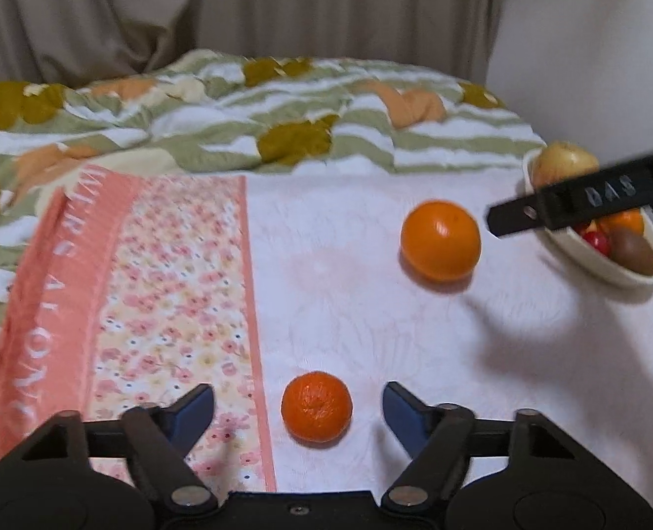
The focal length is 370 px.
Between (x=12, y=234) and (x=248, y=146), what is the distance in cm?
48.8

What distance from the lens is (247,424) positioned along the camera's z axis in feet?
0.60

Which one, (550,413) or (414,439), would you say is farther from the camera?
(550,413)

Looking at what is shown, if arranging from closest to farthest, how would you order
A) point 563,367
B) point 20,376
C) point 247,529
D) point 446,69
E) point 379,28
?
point 247,529 < point 20,376 < point 563,367 < point 379,28 < point 446,69

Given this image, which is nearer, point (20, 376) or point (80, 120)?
point (20, 376)

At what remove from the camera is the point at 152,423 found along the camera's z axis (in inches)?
3.37

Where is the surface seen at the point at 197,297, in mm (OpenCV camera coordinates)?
(-86, 21, 236)

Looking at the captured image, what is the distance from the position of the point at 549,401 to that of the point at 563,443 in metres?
0.16

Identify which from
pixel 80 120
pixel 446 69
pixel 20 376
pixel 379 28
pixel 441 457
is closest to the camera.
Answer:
pixel 441 457

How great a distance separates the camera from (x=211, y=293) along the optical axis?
239 millimetres

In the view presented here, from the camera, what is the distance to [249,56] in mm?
1203

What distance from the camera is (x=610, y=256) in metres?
0.27

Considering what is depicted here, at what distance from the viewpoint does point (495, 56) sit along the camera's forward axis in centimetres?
114.7

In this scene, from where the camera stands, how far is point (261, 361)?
209mm

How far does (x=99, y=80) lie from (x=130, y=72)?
0.11 metres

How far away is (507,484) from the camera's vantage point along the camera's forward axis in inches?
2.26

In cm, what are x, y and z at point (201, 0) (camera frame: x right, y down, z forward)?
(-39.2, -91.1, 95.3)

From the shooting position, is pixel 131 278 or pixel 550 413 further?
pixel 131 278

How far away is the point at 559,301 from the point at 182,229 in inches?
12.26

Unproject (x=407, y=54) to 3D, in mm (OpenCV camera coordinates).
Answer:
(336, -863, 1298)

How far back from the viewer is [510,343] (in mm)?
228

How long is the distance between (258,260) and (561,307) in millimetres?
242

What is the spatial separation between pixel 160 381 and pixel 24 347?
0.11 meters
